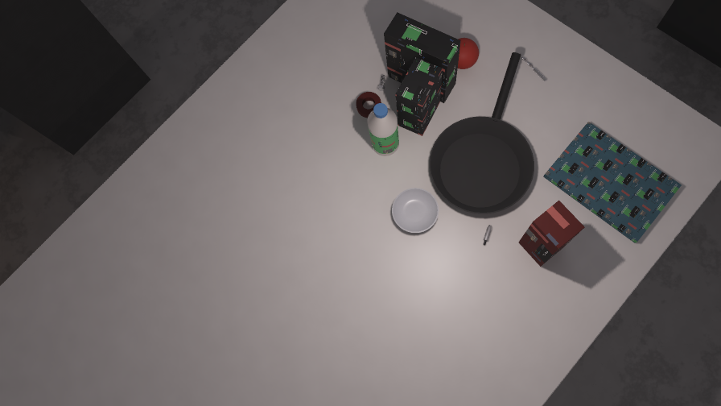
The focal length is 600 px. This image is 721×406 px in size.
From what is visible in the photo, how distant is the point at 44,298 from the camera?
1451mm

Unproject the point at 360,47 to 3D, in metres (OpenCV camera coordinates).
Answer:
(0.001, -0.401, 1.563)

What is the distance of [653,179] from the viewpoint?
4.507ft

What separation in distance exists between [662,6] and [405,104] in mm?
1464

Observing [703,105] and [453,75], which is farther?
[703,105]

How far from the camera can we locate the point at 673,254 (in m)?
2.00

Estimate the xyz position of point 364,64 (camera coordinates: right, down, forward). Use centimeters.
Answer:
(1.1, -35.4, 154.8)

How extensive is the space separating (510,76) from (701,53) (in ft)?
3.84

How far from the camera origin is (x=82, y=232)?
1490mm

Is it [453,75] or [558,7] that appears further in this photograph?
[558,7]

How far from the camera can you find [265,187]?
1.48 m

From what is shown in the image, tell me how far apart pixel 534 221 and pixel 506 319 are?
25.9 centimetres

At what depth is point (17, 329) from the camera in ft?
4.71

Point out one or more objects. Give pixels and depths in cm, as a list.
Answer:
- pan [483, 159]: 144.1 cm
- box [418, 96]: 131.9 cm
- bowl [415, 210]: 142.1 cm

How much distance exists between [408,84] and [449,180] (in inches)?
10.04

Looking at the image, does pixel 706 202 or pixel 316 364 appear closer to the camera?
pixel 316 364

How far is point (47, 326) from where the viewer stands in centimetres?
143.0

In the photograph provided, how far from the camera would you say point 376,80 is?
1.53 m
